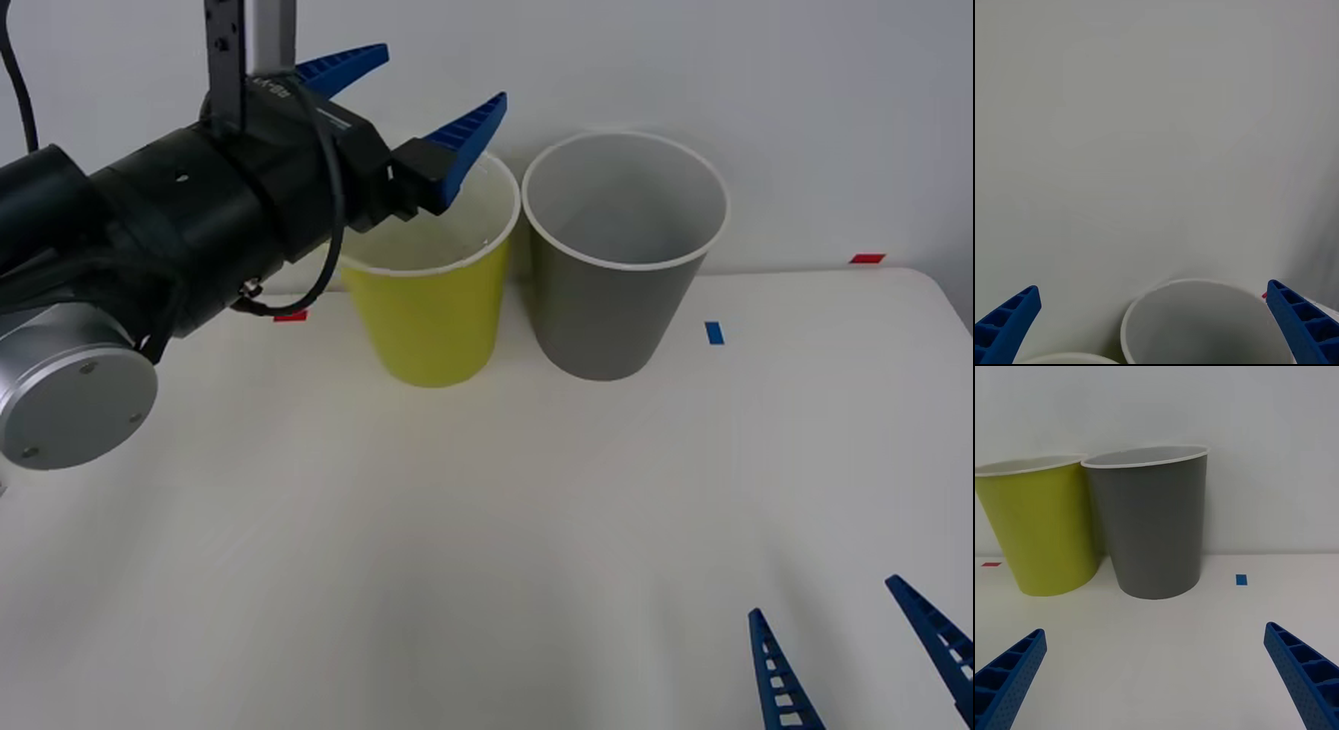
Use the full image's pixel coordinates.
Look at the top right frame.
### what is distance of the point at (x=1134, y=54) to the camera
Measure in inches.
12.6 in.

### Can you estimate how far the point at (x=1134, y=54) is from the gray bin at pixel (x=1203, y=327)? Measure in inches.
About 15.4 in.

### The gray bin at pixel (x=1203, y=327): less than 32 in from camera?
Yes.

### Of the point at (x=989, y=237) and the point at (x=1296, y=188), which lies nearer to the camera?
The point at (x=989, y=237), by the look of it.

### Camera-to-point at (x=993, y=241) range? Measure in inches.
I'd estimate 10.1 in.

